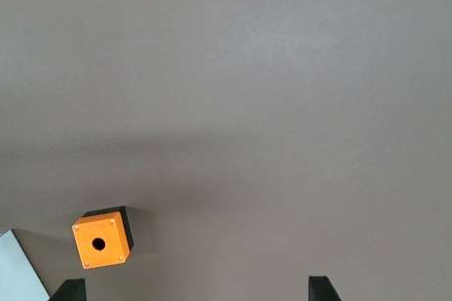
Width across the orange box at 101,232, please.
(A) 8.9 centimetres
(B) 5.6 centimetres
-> (A) 8.9 centimetres
